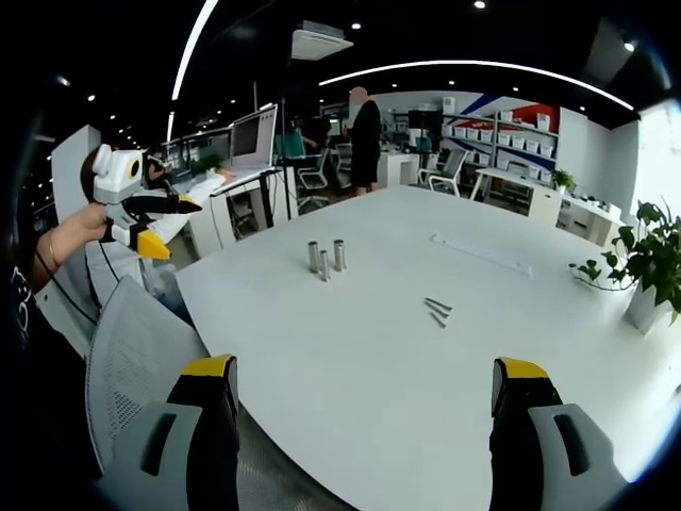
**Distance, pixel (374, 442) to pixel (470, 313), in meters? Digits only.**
0.268

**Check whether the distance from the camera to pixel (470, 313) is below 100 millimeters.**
no

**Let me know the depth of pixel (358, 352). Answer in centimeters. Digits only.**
29.5

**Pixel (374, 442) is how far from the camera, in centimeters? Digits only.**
18.3

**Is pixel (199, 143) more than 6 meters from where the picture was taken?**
no

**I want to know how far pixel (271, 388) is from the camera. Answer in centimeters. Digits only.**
24.1

